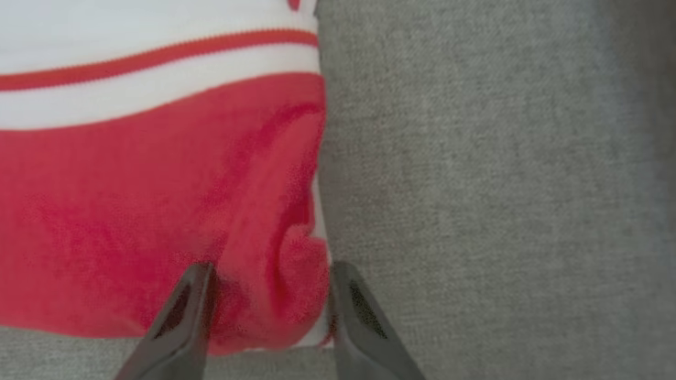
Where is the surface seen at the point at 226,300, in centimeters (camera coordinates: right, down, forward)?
(-2.4, 2.4, 9.6)

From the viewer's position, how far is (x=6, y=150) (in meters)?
0.108

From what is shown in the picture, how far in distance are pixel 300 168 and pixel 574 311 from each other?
6.8 centimetres

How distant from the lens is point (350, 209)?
10.8 centimetres

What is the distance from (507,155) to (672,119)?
3.7 centimetres

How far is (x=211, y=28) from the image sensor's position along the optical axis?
0.109 metres

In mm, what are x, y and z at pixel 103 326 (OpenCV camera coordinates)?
(-58, 34, 104)

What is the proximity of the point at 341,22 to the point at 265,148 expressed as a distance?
3.8cm

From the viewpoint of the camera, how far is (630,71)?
0.111 m

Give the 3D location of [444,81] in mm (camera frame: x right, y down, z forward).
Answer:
(25, -25, 112)

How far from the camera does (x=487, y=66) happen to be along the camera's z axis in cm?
11.2

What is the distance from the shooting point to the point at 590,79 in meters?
0.111

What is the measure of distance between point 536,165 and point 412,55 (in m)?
0.038

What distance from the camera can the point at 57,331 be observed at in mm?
105

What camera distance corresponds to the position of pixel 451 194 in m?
0.107

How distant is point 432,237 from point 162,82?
7.4 centimetres

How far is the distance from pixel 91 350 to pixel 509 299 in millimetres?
101

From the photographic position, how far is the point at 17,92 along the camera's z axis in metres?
0.110
